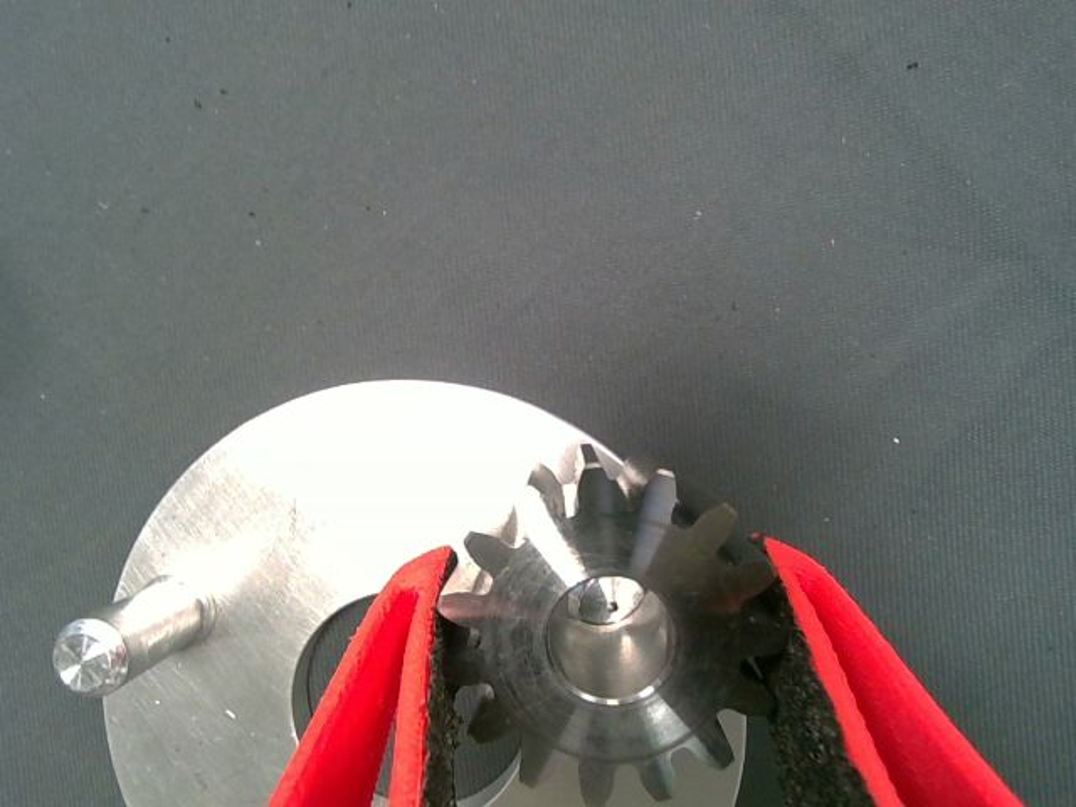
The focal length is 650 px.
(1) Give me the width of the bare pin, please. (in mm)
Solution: 13 millimetres.
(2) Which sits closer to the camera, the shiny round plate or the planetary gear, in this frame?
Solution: The planetary gear.
